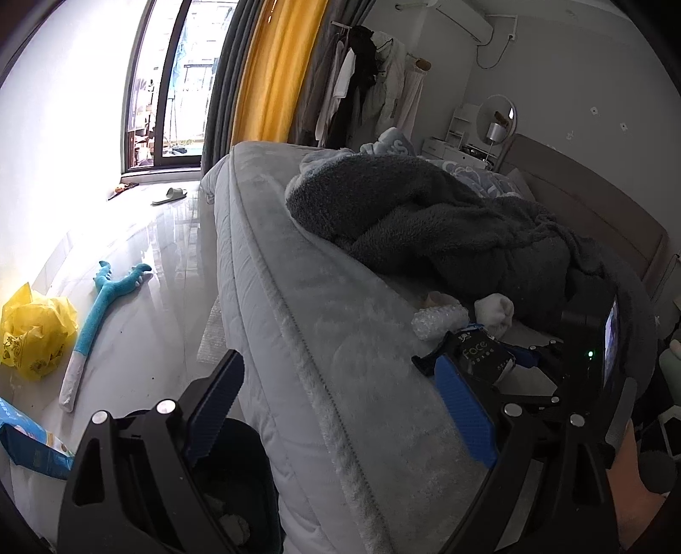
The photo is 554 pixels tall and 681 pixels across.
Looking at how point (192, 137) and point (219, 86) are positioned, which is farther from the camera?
point (192, 137)

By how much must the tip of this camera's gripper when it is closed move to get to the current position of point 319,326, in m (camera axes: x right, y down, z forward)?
(-0.019, 0.008, 0.124)

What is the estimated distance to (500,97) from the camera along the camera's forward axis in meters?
1.662

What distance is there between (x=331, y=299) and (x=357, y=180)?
0.155 meters

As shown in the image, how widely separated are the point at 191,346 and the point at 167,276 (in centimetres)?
36.5

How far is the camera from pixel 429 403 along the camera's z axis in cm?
19.6

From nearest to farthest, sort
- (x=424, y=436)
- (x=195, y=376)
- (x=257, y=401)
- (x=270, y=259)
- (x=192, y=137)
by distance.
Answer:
(x=424, y=436) → (x=257, y=401) → (x=270, y=259) → (x=195, y=376) → (x=192, y=137)

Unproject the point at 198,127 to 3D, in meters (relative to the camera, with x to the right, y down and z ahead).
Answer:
(-1.150, -1.275, 1.648)

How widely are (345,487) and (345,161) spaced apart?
352 mm

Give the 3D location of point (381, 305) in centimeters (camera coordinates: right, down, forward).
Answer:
(4.9, 2.6, 29.9)

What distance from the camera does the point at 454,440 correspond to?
0.548 ft

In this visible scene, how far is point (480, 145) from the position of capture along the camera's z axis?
1.966 metres

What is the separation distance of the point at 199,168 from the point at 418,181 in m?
1.943

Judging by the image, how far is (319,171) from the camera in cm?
32.2

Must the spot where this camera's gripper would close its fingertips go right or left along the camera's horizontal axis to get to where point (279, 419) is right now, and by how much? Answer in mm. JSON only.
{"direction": "left", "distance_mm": 54}

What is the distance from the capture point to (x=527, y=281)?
318mm

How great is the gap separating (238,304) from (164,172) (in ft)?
6.254

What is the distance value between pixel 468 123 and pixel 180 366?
2.886 metres

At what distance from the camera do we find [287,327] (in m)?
0.251

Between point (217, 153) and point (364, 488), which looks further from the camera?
point (217, 153)

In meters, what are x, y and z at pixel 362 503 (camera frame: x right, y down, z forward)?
(0.016, 0.149, 0.130)

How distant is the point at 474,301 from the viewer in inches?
13.39

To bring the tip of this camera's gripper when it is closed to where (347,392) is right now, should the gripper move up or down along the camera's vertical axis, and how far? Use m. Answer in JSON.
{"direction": "down", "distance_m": 0.054}

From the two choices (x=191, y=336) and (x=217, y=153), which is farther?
(x=217, y=153)

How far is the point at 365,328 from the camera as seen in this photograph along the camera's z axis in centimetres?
25.9

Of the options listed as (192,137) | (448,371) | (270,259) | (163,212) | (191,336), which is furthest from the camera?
(192,137)

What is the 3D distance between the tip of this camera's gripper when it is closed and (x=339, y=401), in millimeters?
87
